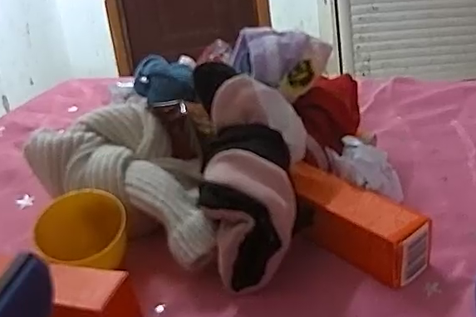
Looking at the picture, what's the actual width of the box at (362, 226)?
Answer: It measures about 3.1 cm.
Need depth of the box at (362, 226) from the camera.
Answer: About 19.6 cm.
